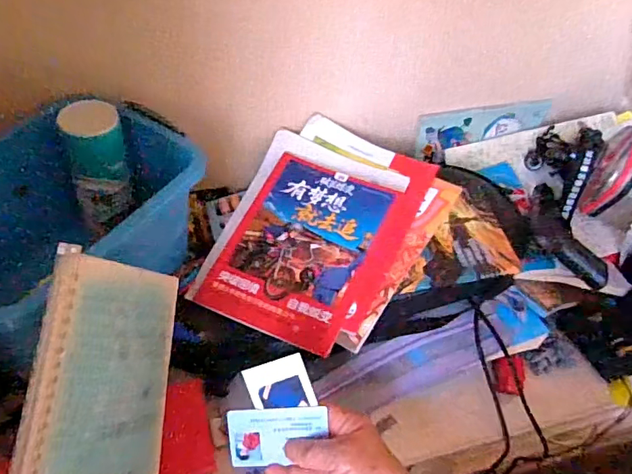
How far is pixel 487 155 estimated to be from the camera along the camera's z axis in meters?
0.757

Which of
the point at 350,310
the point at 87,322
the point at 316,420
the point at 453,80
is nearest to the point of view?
the point at 87,322

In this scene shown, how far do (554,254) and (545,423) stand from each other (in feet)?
0.671

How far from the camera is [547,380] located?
2.026ft

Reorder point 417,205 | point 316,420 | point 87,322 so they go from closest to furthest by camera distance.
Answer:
1. point 87,322
2. point 316,420
3. point 417,205

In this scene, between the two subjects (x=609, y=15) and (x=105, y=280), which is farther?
(x=609, y=15)

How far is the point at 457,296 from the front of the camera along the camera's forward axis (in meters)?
0.582

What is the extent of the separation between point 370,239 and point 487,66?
1.025ft

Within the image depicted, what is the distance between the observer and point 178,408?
21.77 inches

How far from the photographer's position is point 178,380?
0.556m

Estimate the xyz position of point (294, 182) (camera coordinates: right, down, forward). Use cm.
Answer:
(-2.8, -6.8, 63.4)

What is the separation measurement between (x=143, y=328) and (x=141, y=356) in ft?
0.069

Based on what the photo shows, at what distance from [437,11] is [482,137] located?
0.206 meters

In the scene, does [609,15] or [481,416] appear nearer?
[481,416]

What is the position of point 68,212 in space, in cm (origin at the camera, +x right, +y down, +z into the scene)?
(-25.2, -2.5, 50.5)

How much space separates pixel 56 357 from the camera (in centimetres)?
31.7

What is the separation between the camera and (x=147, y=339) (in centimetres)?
40.2

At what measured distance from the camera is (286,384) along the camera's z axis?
42.5 centimetres

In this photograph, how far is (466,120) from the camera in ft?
2.398

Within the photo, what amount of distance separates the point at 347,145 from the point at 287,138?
0.080 meters

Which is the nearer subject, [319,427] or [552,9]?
[319,427]

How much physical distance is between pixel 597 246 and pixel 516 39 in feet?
0.977

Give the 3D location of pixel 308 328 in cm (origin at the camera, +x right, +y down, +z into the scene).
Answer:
(-0.8, 9.5, 52.6)
